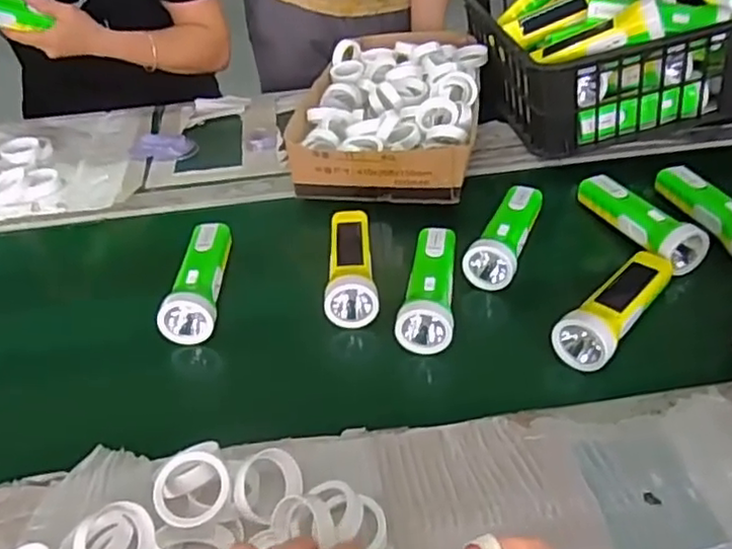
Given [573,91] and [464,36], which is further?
[464,36]

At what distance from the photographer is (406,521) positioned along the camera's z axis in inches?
18.67

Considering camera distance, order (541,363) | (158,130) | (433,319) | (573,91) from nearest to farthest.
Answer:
(433,319)
(541,363)
(573,91)
(158,130)

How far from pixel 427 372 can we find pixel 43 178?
0.524 metres

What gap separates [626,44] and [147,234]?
0.751 metres

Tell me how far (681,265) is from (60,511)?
59.6 cm

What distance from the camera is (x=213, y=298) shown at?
641 mm

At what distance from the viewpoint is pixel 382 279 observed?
79.7 centimetres

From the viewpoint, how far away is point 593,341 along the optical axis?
0.572 m

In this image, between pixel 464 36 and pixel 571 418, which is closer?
pixel 571 418

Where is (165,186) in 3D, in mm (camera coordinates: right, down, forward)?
(-247, -108, 813)

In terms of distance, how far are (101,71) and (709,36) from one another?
835 mm

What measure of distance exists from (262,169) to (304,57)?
0.907ft

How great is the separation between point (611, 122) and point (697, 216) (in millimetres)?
154

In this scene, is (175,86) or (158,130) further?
(175,86)

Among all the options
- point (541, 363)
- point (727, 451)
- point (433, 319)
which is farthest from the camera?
point (541, 363)

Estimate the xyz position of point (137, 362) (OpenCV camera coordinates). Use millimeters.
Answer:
(-345, 132, 996)

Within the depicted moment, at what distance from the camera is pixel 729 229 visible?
65.7cm

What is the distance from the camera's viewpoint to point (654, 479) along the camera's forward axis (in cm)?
49.6

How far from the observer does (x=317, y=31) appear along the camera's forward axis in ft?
3.345

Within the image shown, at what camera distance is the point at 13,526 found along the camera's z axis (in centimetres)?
48.5

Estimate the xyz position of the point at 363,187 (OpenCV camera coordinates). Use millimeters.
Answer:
(-2, -98, 745)

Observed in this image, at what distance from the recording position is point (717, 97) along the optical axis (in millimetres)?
759
